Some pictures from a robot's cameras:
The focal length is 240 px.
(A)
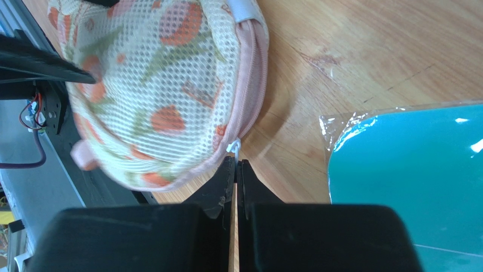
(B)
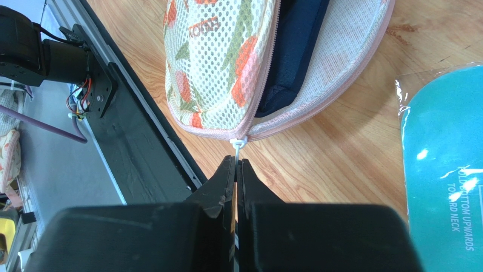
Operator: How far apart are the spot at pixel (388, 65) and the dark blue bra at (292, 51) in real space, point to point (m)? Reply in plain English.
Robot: The segment joining the spot at pixel (388, 65) and the dark blue bra at (292, 51) has a length of 0.07m.
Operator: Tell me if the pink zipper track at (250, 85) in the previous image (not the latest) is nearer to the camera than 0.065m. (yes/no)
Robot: no
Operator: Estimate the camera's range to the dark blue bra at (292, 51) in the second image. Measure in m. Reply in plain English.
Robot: From the lens, the dark blue bra at (292, 51) in the second image is about 0.14m away.
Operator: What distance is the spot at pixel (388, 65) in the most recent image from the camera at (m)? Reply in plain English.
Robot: The spot at pixel (388, 65) in the most recent image appears at a camera distance of 0.16m.
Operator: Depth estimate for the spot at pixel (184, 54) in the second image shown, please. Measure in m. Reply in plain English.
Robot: Relative to the camera, the spot at pixel (184, 54) in the second image shown sits at a depth of 0.15m.
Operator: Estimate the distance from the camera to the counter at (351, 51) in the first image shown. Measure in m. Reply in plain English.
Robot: The picture puts the counter at (351, 51) in the first image shown at a depth of 0.12m.
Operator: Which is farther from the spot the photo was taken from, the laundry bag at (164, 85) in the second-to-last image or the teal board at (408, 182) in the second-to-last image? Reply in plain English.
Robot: Between the laundry bag at (164, 85) in the second-to-last image and the teal board at (408, 182) in the second-to-last image, the more distant from the lens is the laundry bag.
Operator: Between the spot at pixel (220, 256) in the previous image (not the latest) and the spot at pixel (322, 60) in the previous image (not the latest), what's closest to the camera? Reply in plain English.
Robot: Looking at the spot at pixel (220, 256) in the previous image (not the latest) and the spot at pixel (322, 60) in the previous image (not the latest), the camera sits closer to the spot at pixel (220, 256) in the previous image (not the latest).
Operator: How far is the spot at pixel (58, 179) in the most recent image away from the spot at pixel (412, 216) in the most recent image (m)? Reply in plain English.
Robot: As the crow flies, the spot at pixel (58, 179) in the most recent image to the spot at pixel (412, 216) in the most recent image is 0.63m.
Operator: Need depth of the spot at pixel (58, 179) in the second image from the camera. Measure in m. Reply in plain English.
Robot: The spot at pixel (58, 179) in the second image appears at a camera distance of 0.53m.
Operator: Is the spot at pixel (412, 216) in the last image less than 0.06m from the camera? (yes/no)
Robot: no
